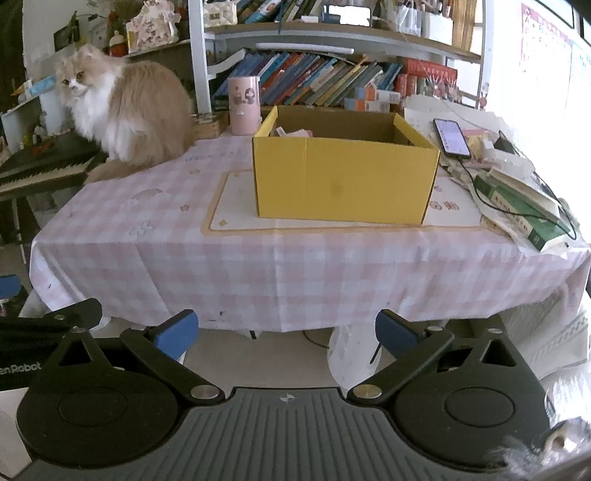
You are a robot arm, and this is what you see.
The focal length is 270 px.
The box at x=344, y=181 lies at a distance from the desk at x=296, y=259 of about 0.116 meters.
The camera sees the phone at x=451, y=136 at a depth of 0.567 meters.
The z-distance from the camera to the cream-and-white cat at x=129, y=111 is 0.476 meters.
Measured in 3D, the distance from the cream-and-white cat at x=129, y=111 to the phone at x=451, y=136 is 0.762 meters.
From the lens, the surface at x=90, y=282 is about 0.411 meters away.
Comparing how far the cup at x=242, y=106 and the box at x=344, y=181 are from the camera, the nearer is the box.
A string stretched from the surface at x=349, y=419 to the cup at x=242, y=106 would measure 0.729 meters.
